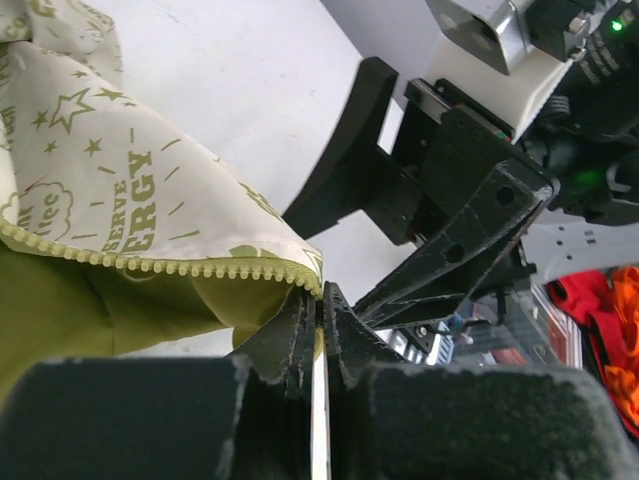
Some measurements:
Question: Please tell me the depth of the spot at pixel [612, 295] as seen from the camera. Report lengths in cm.
Answer: 112.9

Question: Need the farther of the spot at pixel [49, 267] and the spot at pixel [550, 46] from the camera.
Answer: spot at pixel [49, 267]

Question: Straight-line distance, the spot at pixel [119, 161] to the spot at pixel [612, 295] (cm)?
Answer: 135.7

Question: distance from camera to the spot at pixel [119, 161] (cm)?
Answer: 16.8

Question: Using depth, how far is the spot at pixel [506, 56] from the spot at pixel [550, 46] (cm)?
Answer: 1.6

Question: The spot at pixel [532, 71] — depth (cm)?
Answer: 16.0

